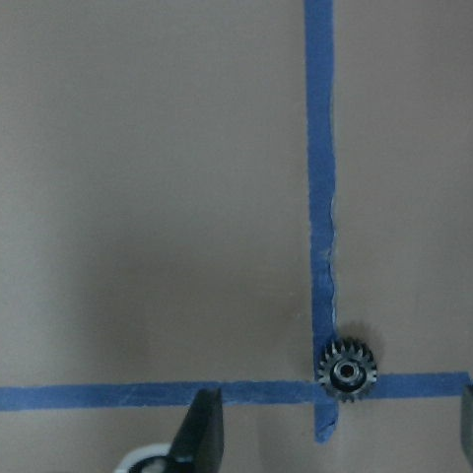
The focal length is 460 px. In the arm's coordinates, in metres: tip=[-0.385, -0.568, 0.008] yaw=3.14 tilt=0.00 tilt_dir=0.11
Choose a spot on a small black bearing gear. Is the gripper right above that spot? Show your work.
Small black bearing gear: pixel (348, 374)
Spot straight below the gripper: (337, 389)
Offset right in the picture ≈ 0.004 m
Offset up in the picture ≈ 0.005 m
Picture right, in the arm's axes = (cos(yaw), sin(yaw)) = (cos(3.14), sin(3.14)) = (-1.000, 0.002)
Picture up, in the arm's axes = (-sin(yaw), cos(yaw)) = (-0.002, -1.000)
Move = offset right × picture right + offset up × picture up = 0.004 × (-1.000, 0.002) + 0.005 × (-0.002, -1.000) = (-0.004, -0.005) m
Target = tip + move = (-0.385, -0.568) + (-0.004, -0.005) = (-0.389, -0.573) m
Distance to move = √((-0.004)² + (-0.005)²) = 0.006 m
Lined up (within 0.02 m)? 0.006 < 0.02, so yes
